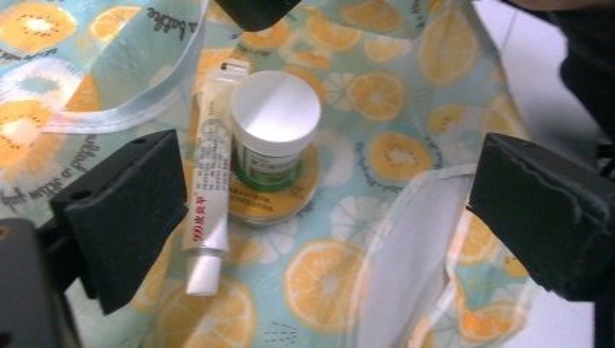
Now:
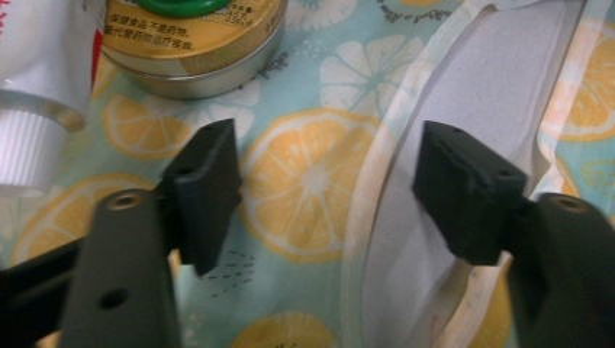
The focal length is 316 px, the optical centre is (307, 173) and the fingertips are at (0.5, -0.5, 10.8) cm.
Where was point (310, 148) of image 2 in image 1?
[326, 263]
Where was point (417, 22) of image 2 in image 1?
[385, 191]
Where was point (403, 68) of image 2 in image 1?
[378, 222]
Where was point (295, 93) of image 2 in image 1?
[317, 228]
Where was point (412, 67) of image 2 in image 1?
[382, 222]
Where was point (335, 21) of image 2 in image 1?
[339, 183]
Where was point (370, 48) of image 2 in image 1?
[359, 202]
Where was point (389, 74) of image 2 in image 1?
[370, 223]
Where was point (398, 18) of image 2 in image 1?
[374, 183]
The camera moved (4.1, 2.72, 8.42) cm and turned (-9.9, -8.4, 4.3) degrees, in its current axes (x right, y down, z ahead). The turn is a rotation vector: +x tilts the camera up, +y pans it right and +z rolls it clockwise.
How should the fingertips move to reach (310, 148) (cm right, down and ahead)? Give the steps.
Same point in image 1: (326, 263)
Lens distortion: small
With the camera's turn undone = (326, 263) rotated by (9.9, 8.4, -4.3) degrees = (377, 204)
Shift in x = 377 − 310 = 67 px
Pixels from centre = 377 − 307 = 70 px
Depth = (focal length × move right − pixels from centre × move ahead) ÷ shift = (316 × 4.1 − 70 × 8.42) ÷ 67 = (1295.6 − 589.4) ÷ 67 = 706.2 ÷ 67 = 10.5 cm
Right of the camera = (x − centre x) × depth ÷ focal length = (310 − 307) × 10.5 ÷ 316 = 0.1 cm
Down from the camera = (y − centre y) × depth ÷ focal length = (148 − 173) × 10.5 ÷ 316 = -0.8 cm
Offset = (right, down, depth) − fingertips = (0.1, -0.8, 10.5) − (0.5, -0.5, 10.8) = (-0.4, -0.3, -0.3) cm
Between the fingers? yes
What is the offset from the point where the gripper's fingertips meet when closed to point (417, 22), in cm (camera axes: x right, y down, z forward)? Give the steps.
Same point in image 1: (385, 191)
Lens distortion: small
With the camera's turn undone = (385, 191) rotated by (9.9, 8.4, -4.3) degrees = (436, 128)
Shift in y = 128 − 22 = 106 px
Pixels from centre = 128 − 173 = -45 px
Depth = (focal length × move down − pixels from centre × move ahead) ÷ shift = (316 × 2.72 − (-45) × 8.42) ÷ 106 = (859.52 − (-378.9)) ÷ 106 = 1238.42 ÷ 106 = 11.7 cm
Right of the camera = (x − centre x) × depth ÷ focal length = (417 − 307) × 11.7 ÷ 316 = 4.1 cm
Down from the camera = (y − centre y) × depth ÷ focal length = (22 − 173) × 11.7 ÷ 316 = -5.6 cm
Offset = (right, down, depth) − fingertips = (4.1, -5.6, 11.7) − (0.5, -0.5, 10.8) = (3.6, -5.1, 0.9) cm
Between the fingers? no
